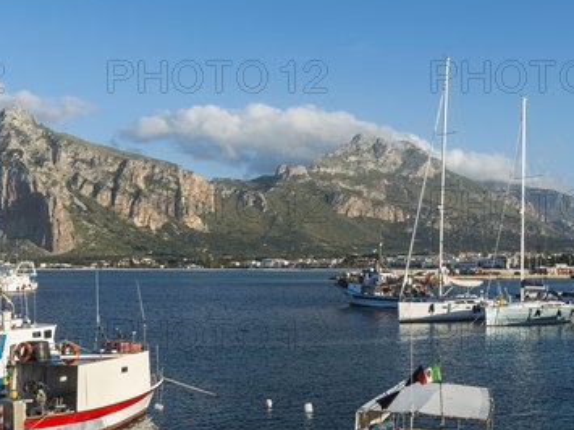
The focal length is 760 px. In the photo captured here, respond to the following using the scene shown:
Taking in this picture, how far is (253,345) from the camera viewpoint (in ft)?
249

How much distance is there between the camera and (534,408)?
1780 inches

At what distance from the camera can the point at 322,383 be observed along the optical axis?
53036 millimetres

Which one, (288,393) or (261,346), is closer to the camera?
(288,393)

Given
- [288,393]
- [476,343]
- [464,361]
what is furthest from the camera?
[476,343]

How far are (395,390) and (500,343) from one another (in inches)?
2168

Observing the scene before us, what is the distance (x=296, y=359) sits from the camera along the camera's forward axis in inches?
2577

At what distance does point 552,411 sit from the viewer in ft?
146

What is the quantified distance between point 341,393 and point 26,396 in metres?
22.3

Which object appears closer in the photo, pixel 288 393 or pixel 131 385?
pixel 131 385

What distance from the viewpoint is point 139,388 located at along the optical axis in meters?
37.9

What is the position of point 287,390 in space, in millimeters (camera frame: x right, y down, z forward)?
(-6, 11686, 50156)

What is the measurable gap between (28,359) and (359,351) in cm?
4361

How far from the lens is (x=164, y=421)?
133 feet

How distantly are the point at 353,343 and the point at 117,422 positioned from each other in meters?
45.7

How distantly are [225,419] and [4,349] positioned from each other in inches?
489

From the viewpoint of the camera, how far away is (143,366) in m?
38.0

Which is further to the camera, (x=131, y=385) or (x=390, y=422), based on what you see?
(x=131, y=385)

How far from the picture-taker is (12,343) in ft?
130

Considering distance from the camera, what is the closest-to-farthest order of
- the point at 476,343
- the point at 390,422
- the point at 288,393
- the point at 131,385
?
the point at 390,422 → the point at 131,385 → the point at 288,393 → the point at 476,343

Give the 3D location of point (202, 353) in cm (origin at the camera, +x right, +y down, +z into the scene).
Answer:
(-766, 1262, 6858)

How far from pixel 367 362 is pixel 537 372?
535 inches

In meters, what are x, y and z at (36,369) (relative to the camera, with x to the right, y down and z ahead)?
(-11.52, 7.12, 34.41)
